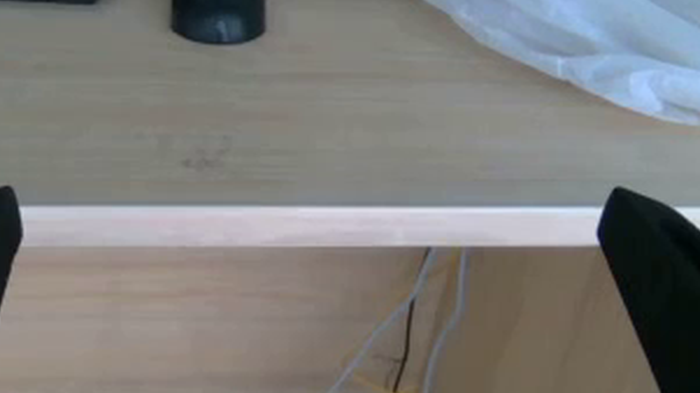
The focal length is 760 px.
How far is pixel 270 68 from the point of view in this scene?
14.80 inches

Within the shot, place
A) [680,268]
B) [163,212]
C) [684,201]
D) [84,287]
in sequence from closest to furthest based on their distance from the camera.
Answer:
[680,268] < [163,212] < [684,201] < [84,287]

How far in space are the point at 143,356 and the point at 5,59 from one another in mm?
652

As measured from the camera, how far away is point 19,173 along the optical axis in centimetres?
27.3

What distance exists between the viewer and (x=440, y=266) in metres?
0.895

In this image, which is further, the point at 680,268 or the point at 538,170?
the point at 538,170

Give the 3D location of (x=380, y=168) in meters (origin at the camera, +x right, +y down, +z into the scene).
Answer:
(0.012, -0.010, 0.306)

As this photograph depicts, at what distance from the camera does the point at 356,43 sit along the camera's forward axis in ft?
1.354

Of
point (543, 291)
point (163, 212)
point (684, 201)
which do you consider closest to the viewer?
point (163, 212)

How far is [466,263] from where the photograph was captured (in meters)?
0.860

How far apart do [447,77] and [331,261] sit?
0.521 metres

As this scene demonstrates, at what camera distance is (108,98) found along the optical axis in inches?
13.03

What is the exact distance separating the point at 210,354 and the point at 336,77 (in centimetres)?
65.6

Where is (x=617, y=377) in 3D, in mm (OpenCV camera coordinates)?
(204, 140, 604)

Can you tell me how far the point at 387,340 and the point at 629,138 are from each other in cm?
64.8

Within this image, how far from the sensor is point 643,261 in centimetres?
12.6

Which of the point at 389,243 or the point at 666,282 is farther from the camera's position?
the point at 389,243

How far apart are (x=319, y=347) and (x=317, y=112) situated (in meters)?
0.672

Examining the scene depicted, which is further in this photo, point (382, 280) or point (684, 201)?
point (382, 280)

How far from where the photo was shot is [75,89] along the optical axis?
0.334 metres

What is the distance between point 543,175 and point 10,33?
0.267 m

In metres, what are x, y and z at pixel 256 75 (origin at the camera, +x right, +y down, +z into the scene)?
(-0.044, -0.057, 0.366)

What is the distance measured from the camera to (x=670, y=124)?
368 millimetres
